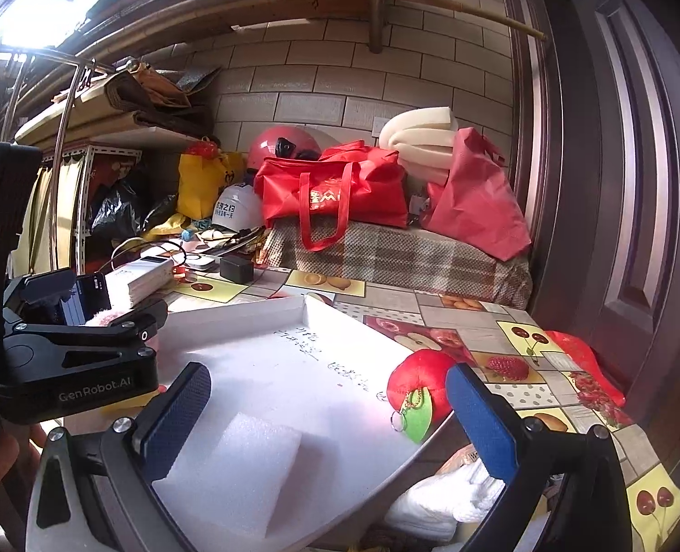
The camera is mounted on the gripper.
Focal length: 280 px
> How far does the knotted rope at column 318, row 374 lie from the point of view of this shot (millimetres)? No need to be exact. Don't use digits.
Knotted rope not visible
